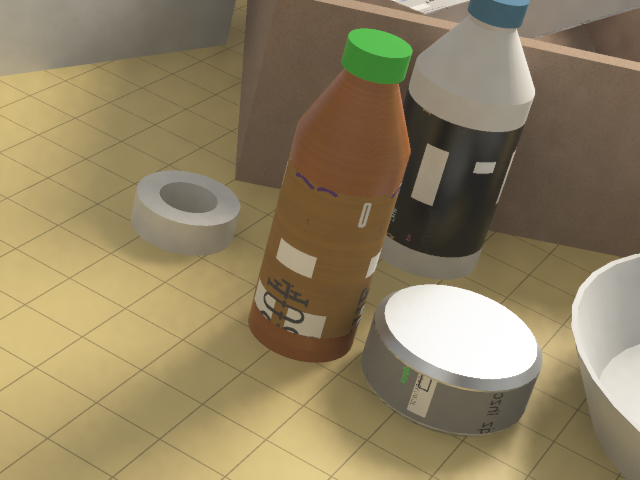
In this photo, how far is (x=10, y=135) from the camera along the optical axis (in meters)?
0.83

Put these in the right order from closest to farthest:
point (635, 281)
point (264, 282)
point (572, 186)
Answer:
point (264, 282) → point (635, 281) → point (572, 186)

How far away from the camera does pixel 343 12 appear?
795 millimetres

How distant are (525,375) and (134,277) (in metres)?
0.20

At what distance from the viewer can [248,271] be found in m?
0.77

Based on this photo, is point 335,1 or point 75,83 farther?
point 75,83

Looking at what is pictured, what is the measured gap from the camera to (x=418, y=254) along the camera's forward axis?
79.7 centimetres

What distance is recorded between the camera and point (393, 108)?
655mm

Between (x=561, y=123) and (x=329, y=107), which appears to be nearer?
(x=329, y=107)

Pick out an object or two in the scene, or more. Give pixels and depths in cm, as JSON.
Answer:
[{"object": "bottle", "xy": [335, 205], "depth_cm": 66.3}]

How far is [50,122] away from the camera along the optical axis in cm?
85.5

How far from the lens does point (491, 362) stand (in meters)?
0.68

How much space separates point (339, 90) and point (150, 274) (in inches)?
6.15

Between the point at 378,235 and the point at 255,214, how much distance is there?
5.99 inches

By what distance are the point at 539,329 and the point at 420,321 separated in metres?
0.11

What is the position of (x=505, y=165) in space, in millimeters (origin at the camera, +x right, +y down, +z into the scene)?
(101, -41, 782)

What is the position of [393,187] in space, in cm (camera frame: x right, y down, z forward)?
(3.4, -2.4, 67.0)

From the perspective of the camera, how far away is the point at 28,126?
84.5 centimetres
